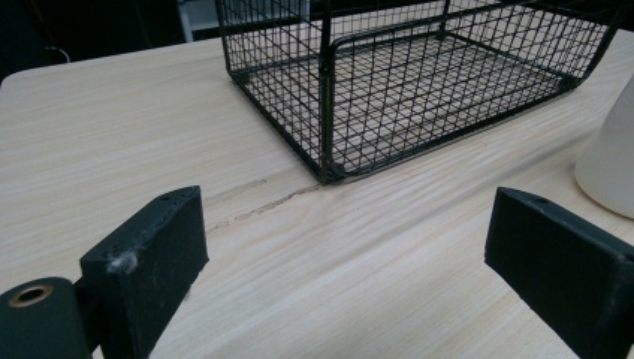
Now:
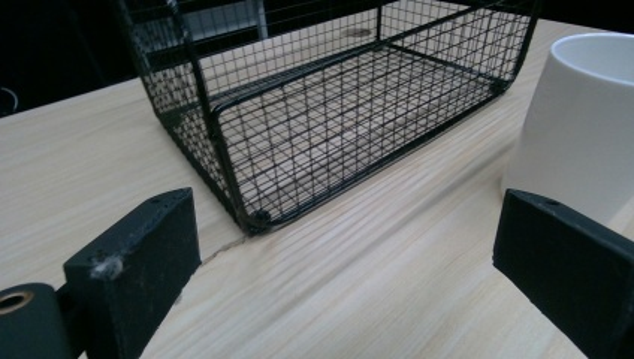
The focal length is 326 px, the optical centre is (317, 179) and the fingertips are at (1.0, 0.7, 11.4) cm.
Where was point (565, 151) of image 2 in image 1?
out of view
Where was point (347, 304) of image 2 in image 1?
[422, 253]
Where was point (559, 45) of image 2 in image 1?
out of view
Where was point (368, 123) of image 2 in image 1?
[435, 99]
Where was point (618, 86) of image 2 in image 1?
out of view
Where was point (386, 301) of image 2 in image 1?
[460, 256]
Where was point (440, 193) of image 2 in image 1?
[510, 170]
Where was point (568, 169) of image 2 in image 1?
out of view
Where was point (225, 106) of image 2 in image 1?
[343, 41]
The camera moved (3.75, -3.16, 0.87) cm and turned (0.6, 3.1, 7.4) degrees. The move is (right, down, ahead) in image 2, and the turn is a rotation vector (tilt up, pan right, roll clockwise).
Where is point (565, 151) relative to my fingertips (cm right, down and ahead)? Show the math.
In image 1: out of view, so can't triangulate
Estimated depth ~ 17.0 cm
Right of the camera ~ 13.1 cm
Down from the camera ~ -1.5 cm
From the fingertips = (right, down, depth) - fingertips = (13.1, -1.5, 17.0) - (1.0, 0.7, 11.4) = (12.1, -2.2, 5.6) cm
Between the fingers? no
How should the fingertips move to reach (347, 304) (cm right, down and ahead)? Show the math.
In image 1: (422, 253)
Lens distortion: small
Corrected for the turn = (422, 253) rotated by (-0.6, -3.1, -7.4) degrees = (412, 243)
Shift in x = 412 - 347 = 65 px
Pixels from centre = 412 - 317 = 95 px
Depth = (focal length * move right - pixels from centre * move ahead) / shift = (326 * 3.75 - 95 * 0.87) / 65 = (1222.5 - 82.65) / 65 = 1139.85 / 65 = 17.5 cm
Right of the camera = (x - centre x) * depth / focal length = (347 - 317) * 17.5 / 326 = 1.6 cm
Down from the camera = (y - centre y) * depth / focal length = (304 - 179) * 17.5 / 326 = 6.7 cm
From the fingertips = (right, down, depth) - fingertips = (1.6, 6.7, 17.5) - (1.0, 0.7, 11.4) = (0.6, 6.0, 6.1) cm
Between the fingers? no
